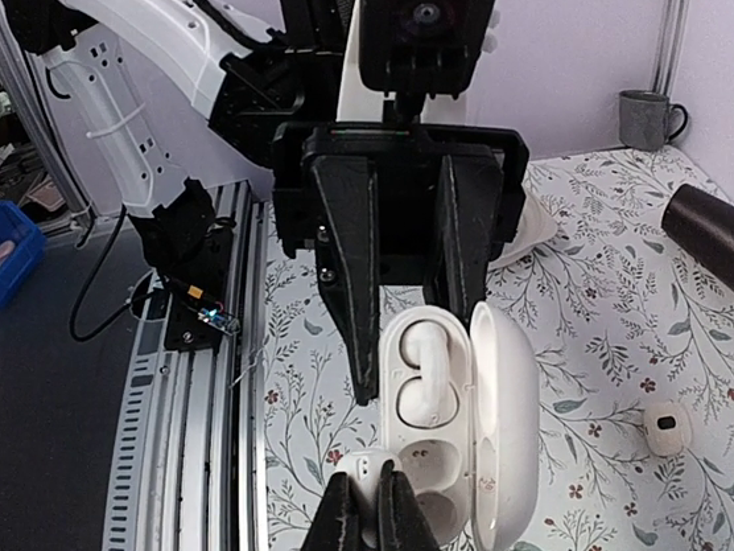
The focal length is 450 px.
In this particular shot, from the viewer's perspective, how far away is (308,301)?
512mm

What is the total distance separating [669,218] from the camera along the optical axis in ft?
1.556

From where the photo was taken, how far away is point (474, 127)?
174mm

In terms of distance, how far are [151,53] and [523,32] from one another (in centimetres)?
53.1

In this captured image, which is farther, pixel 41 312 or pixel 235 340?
pixel 41 312

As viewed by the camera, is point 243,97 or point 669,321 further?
point 669,321

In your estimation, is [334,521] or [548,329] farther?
[548,329]

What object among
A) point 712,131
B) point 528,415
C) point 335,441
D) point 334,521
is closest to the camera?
point 334,521

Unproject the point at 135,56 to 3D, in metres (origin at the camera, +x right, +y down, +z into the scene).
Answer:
(-0.327, -0.306, 0.523)

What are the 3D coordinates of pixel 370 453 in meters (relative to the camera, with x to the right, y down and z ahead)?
(0.001, 0.039, 0.094)

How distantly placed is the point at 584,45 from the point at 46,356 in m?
0.905

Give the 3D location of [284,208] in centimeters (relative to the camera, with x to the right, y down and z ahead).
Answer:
(-3.3, -2.7, 17.8)

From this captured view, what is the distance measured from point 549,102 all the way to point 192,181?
55.9 cm

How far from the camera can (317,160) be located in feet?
0.488

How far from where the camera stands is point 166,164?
0.403 metres

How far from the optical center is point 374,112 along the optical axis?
0.169 m

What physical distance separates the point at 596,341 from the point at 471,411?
1.262ft

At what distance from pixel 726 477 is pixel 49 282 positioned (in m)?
0.906

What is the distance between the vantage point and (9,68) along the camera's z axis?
18.22 inches

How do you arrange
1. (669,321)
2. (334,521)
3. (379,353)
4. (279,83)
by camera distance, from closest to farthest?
(334,521)
(379,353)
(279,83)
(669,321)

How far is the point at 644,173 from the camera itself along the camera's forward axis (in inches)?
23.58

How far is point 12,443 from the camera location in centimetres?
40.4

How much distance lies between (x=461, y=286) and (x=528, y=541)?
0.974 feet
